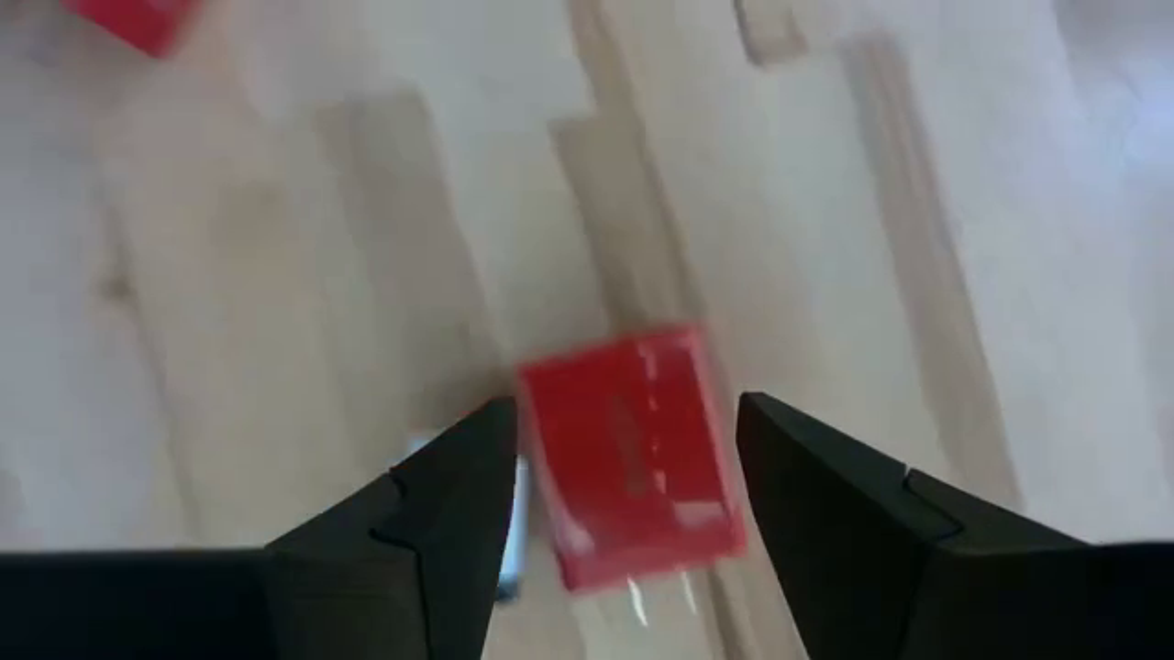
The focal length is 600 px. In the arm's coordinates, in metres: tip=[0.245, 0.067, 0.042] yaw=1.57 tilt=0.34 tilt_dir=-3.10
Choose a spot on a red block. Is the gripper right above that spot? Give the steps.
Red block: at (617, 400)
Where the gripper would land: (632, 406)
Error right in the picture: about -0.004 m
Error up in the picture: about 0.001 m
Picture right, in the arm's axes = (cos(yaw), sin(yaw)) = (cos(1.57), sin(1.57)) = (0.001, 1.000)
Picture up, in the arm's axes = (-sin(yaw), cos(yaw)) = (-1.000, 0.001)
Move = error right * picture right + error up * picture up = -0.004 * (0.001, 1.000) + 0.001 * (-1.000, 0.001) = (-0.001, -0.004) m
New position = tip + move = (0.245, 0.067) + (-0.001, -0.004) = (0.244, 0.063) m
Length of the move = sqrt((-0.001)^2 + (-0.004)^2) = 0.004 m
Lined up (within 0.02 m)? 0.004 < 0.02, so yes
